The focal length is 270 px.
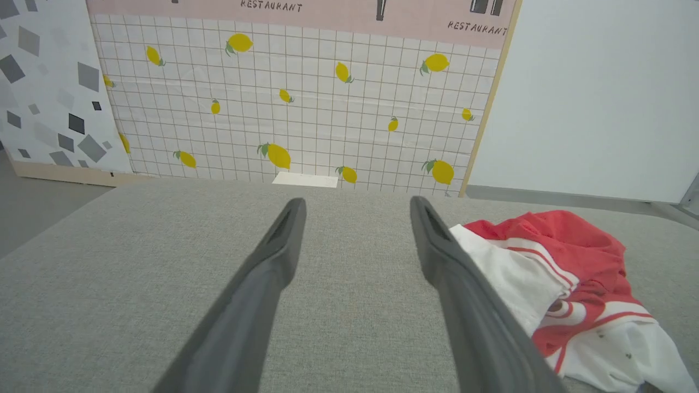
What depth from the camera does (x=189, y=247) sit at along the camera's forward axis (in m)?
0.287

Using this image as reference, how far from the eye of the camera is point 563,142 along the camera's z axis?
1059 millimetres

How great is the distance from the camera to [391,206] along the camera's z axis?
405mm

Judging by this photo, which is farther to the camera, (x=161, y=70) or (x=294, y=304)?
(x=161, y=70)

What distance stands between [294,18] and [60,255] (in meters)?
0.737

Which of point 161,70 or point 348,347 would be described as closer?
point 348,347

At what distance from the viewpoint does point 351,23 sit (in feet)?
2.435

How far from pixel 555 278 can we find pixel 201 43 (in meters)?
0.960

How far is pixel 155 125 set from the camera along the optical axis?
2.928 ft

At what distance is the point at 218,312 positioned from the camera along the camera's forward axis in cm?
6.0

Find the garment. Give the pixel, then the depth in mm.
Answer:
[573, 273], 203 mm

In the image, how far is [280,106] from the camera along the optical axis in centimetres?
85.4

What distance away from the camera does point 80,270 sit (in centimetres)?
25.1

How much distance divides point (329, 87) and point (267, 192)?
0.522m

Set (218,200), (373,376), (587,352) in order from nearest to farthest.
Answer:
(373,376) < (587,352) < (218,200)

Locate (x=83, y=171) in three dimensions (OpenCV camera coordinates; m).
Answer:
(-1.021, -0.057, 0.984)

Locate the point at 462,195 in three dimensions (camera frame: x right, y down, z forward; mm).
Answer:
(419, 31, 976)

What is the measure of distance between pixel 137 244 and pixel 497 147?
1.176 m
